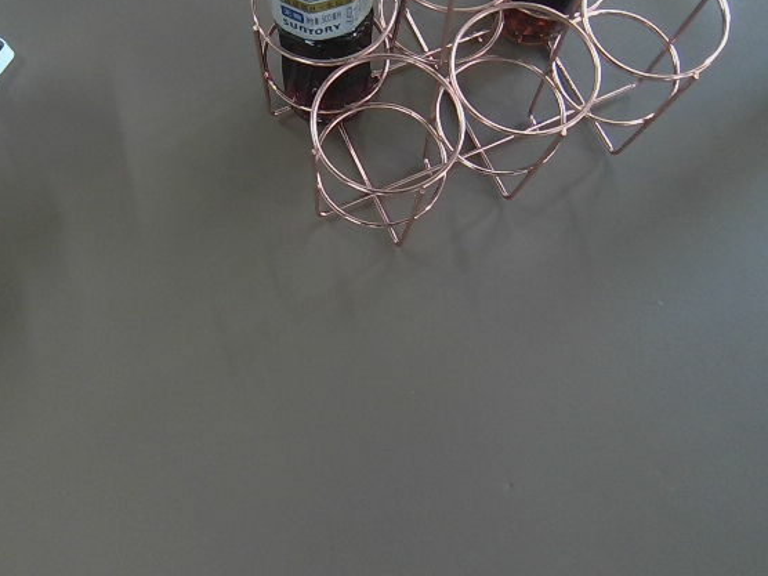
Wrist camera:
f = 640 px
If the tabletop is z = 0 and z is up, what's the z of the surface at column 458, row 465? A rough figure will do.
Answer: 0 centimeters
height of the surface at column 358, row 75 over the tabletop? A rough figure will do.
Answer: 6 centimeters
